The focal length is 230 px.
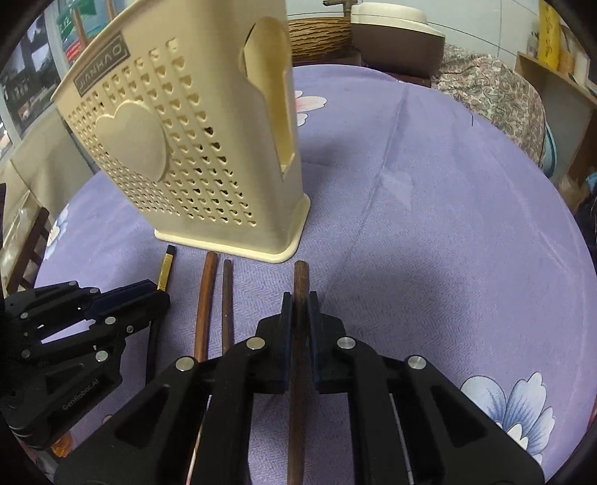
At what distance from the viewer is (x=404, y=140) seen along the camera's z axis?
8.09 inches

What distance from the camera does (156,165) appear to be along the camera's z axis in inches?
3.62

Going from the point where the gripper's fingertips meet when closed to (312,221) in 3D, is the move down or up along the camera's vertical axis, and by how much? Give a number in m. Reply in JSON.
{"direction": "up", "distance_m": 0.050}

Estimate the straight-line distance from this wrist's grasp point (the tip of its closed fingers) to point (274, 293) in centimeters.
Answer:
1.8

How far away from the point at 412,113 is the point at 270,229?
25.1cm

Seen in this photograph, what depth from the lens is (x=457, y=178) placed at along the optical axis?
0.553ft

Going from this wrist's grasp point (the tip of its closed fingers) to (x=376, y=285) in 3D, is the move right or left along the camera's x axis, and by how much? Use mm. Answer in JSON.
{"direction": "right", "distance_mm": 45}

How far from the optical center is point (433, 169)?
0.178 meters

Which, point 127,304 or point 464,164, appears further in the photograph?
point 464,164

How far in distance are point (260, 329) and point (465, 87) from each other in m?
0.636

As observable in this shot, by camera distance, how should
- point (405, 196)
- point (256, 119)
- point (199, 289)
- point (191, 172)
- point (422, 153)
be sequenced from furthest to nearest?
point (422, 153) > point (405, 196) > point (199, 289) > point (191, 172) > point (256, 119)

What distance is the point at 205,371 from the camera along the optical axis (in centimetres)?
6.3

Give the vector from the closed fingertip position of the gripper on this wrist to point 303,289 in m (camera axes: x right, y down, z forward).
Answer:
(0.002, -0.008, 0.003)

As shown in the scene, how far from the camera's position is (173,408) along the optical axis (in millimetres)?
43

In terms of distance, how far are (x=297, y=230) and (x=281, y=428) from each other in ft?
0.403

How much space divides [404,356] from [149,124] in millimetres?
164

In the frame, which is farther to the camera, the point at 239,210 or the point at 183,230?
the point at 183,230

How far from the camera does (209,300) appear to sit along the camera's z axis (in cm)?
13.5

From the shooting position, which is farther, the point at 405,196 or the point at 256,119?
the point at 405,196

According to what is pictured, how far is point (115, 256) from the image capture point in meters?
0.171

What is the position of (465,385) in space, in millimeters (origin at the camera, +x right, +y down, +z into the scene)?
(94, 82, 84)

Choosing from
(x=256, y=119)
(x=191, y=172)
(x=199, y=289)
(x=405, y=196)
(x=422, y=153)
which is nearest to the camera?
(x=256, y=119)

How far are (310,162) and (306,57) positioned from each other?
0.523 meters

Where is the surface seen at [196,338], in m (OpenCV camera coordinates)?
(-0.063, 0.060, 0.120)

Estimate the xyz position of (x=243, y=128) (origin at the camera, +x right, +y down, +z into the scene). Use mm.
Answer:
(-19, -39, 72)

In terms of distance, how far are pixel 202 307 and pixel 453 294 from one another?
158 mm

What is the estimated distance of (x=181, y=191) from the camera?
0.357 feet
